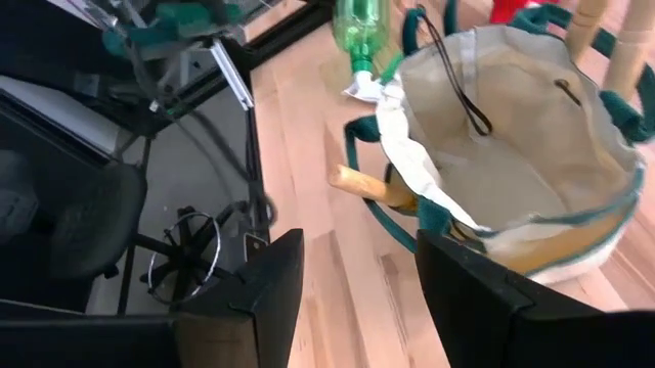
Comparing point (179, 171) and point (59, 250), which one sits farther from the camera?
point (179, 171)

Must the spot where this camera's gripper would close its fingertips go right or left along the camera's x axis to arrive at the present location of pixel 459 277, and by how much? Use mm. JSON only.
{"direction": "right", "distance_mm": 19}

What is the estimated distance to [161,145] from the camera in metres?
2.51

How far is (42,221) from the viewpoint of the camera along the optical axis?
60.72 inches

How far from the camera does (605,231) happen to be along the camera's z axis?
20.1 cm

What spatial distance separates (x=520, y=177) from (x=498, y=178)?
0.066 ft

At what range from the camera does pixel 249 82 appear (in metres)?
0.68

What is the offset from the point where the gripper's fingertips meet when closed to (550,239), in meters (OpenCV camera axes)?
(0.128, 0.017, 0.101)

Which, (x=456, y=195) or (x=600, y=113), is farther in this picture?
(x=456, y=195)

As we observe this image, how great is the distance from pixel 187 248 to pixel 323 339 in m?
1.48

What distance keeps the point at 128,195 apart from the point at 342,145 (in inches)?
43.18

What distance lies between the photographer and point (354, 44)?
0.50m

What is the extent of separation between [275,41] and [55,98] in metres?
2.78

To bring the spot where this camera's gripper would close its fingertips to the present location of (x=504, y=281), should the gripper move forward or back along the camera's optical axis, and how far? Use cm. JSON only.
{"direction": "back", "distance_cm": 4.1}

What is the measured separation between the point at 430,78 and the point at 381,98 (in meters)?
0.05

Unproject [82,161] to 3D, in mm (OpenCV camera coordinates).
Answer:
(-1814, -167, 2364)

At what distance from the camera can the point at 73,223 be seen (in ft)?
4.38

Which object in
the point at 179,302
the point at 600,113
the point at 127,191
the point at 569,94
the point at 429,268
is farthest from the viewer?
the point at 179,302

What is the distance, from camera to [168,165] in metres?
2.33

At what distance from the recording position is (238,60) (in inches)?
26.18

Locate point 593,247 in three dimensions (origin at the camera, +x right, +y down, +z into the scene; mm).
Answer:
(161, 40, 204)

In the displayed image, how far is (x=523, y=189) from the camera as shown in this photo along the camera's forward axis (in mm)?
332

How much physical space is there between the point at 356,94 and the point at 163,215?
195.2cm

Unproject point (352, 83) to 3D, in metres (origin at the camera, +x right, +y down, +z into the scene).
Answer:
(0.030, -0.161, 0.529)

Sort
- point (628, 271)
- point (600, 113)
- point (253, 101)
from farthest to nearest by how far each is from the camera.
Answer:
point (253, 101)
point (628, 271)
point (600, 113)

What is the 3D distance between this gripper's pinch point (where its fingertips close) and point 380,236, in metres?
0.28

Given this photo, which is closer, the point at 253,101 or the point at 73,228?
the point at 253,101
